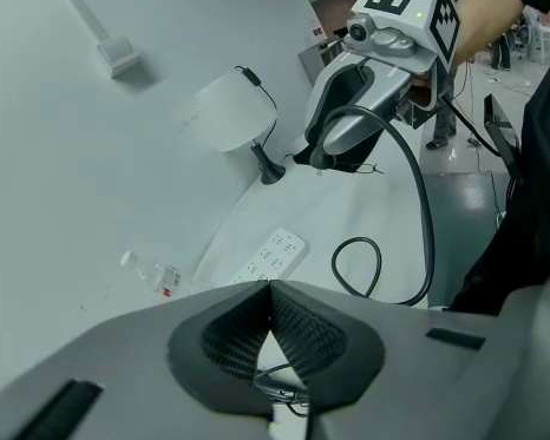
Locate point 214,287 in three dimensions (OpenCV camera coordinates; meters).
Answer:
(-0.156, 0.178, 0.443)

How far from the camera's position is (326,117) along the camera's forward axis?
0.162 metres

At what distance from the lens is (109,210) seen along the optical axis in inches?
12.75

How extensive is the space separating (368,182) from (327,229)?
16.0 cm

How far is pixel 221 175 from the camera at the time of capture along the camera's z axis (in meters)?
0.560

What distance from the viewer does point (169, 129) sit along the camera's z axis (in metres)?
0.407

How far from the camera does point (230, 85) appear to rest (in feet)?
1.170

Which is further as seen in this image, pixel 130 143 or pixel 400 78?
pixel 130 143

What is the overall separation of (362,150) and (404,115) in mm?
362

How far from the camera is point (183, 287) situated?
355mm

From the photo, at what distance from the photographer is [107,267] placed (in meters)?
0.330

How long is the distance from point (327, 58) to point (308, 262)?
1.323 meters

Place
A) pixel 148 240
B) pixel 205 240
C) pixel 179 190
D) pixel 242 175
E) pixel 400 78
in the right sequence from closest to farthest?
pixel 400 78 < pixel 148 240 < pixel 179 190 < pixel 205 240 < pixel 242 175

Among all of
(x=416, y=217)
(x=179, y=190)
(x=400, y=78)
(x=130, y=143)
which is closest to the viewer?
(x=400, y=78)

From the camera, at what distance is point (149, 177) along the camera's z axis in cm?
39.1

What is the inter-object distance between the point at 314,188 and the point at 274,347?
1.272 ft

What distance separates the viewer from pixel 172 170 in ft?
1.434

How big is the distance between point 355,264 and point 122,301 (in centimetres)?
55.4

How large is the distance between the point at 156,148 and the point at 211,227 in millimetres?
289

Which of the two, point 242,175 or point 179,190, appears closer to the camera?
point 179,190

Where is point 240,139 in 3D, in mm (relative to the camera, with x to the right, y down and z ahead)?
(-89, -206, 421)

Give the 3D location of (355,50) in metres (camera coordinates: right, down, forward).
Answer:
(0.086, -0.171, 0.125)

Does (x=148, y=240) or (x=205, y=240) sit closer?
(x=148, y=240)
